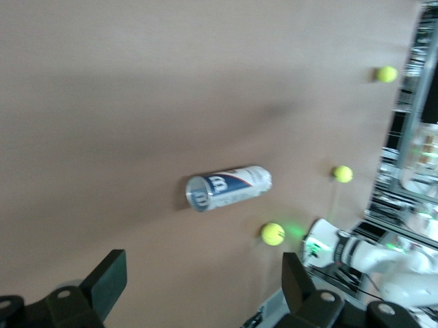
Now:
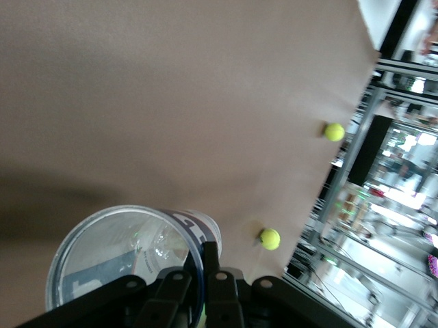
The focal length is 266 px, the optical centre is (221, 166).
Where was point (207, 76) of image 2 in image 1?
[275, 55]
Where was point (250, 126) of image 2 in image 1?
[309, 82]
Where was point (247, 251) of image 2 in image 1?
[325, 185]
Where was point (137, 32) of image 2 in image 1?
[239, 42]
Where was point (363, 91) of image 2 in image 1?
[414, 28]
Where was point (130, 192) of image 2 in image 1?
[245, 132]
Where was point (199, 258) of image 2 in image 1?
on the gripper
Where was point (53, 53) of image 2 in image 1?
[210, 63]
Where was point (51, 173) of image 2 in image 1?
[213, 122]
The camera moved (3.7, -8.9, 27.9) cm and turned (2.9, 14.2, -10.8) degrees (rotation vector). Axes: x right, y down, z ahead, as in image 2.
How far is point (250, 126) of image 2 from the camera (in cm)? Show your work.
Match in image 1: (309, 82)
Lens distortion: small
With the camera's turn undone = (309, 82) rotated by (-2.9, -14.2, 10.8) degrees = (252, 111)
Parallax in y = 111 - 126 = -15 px
Pixels from centre = 111 - 166 = -55 px
Depth = (focal length * move down - pixels from centre * move ahead) / parallax = (266 * (-8.9) - (-55) * 27.9) / (-15) = (-2367.4 - (-1534.5)) / (-15) = -832.9 / (-15) = 55.5 cm
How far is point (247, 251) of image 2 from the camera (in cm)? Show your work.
Match in image 1: (325, 185)
Lens distortion: small
With the camera's turn undone = (325, 185) rotated by (-2.9, -14.2, 10.8) degrees = (249, 209)
Parallax in y = 209 - 251 = -42 px
Pixels from centre = 209 - 166 = 43 px
Depth = (focal length * move down - pixels from centre * move ahead) / parallax = (266 * (-8.9) - 43 * 27.9) / (-42) = (-2367.4 - 1199.7) / (-42) = -3567.1 / (-42) = 84.9 cm
